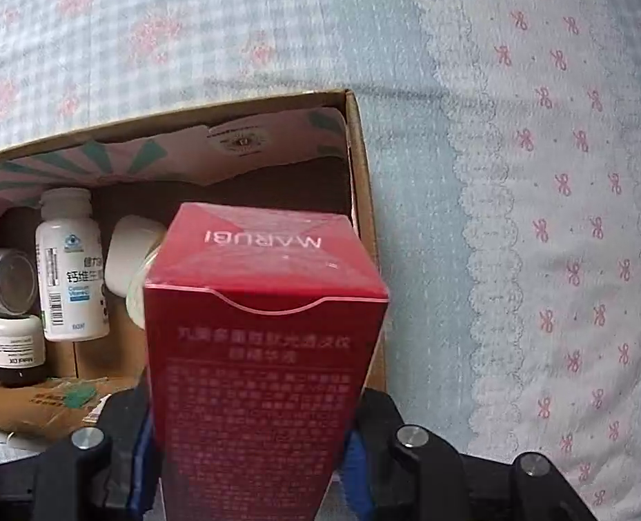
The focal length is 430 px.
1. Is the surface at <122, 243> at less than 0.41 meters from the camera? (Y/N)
Y
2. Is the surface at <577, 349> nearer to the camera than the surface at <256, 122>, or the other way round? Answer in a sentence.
The nearer one is the surface at <256, 122>.
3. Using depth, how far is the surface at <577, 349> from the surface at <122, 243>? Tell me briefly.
Somewhere around 0.33 meters.
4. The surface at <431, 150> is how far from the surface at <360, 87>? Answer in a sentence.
My estimate is 0.06 meters.
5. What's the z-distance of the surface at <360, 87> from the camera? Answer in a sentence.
It's about 0.26 meters away.
